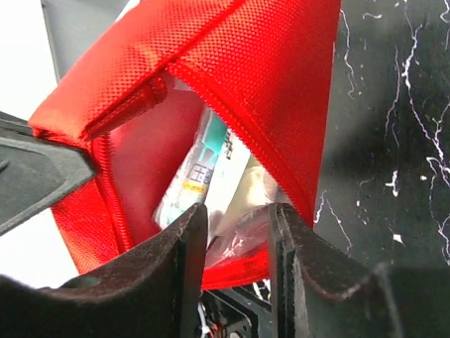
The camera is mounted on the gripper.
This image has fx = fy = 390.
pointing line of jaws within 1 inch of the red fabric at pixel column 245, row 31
no
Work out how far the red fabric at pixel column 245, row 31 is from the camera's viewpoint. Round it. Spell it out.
five inches
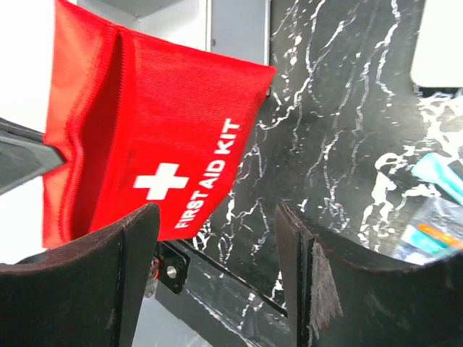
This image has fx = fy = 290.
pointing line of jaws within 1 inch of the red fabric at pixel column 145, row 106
no
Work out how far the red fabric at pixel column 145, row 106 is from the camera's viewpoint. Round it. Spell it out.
six inches
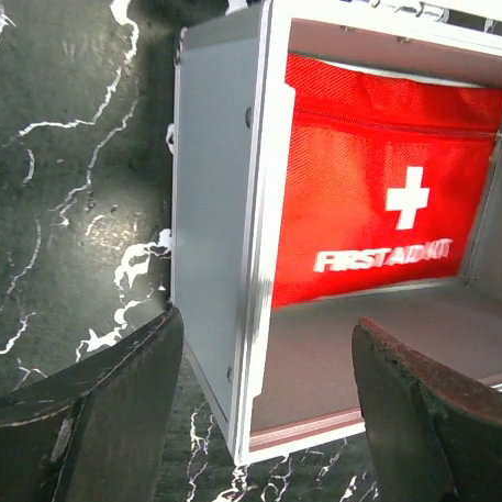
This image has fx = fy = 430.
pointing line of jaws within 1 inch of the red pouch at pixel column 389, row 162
no
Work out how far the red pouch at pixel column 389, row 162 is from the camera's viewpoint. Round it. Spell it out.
nine inches
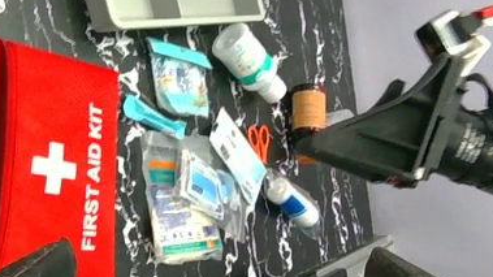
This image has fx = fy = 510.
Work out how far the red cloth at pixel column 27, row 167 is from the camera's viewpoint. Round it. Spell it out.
fourteen inches
